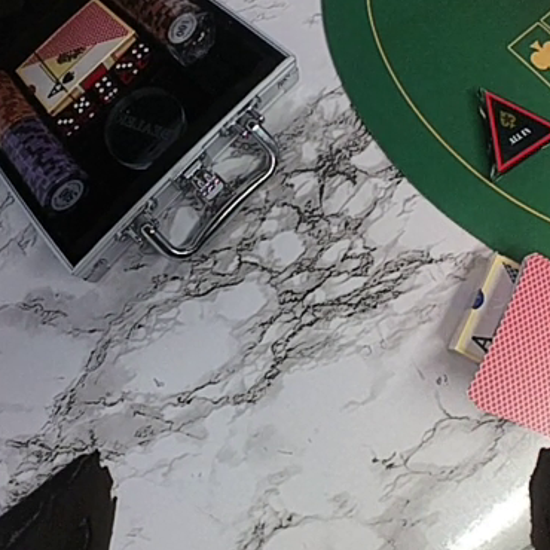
Operator: Which one, the red-backed card deck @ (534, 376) or the marble, is not the rightmost of the two?
Robot: The marble
Operator: To widen the gap between the red-backed card deck and the marble by nudging only the marble, which side of the marble do you touch, left or right, in the camera's view?
Robot: Right
